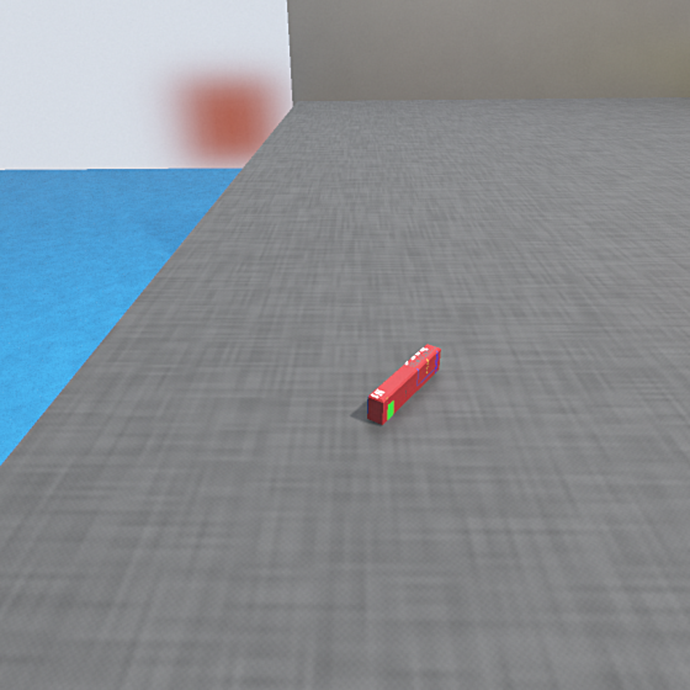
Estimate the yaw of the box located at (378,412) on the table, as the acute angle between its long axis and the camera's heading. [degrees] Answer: 36
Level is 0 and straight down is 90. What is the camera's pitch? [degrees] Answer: 30
